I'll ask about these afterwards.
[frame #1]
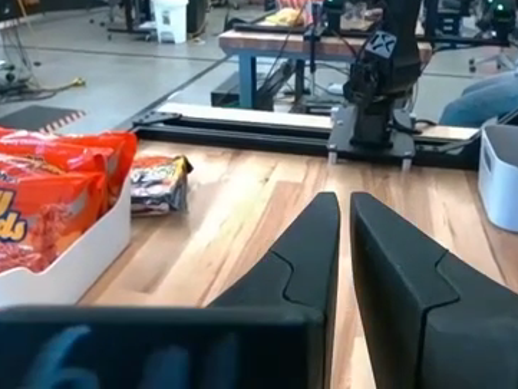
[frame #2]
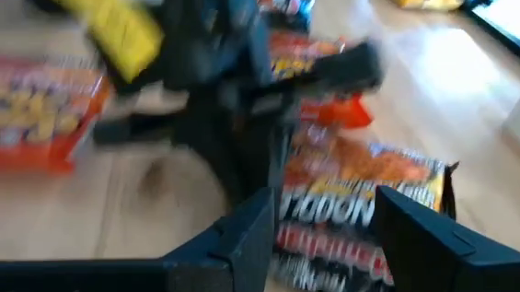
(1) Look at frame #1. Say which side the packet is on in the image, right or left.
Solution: Left
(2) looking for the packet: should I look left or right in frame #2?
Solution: Left
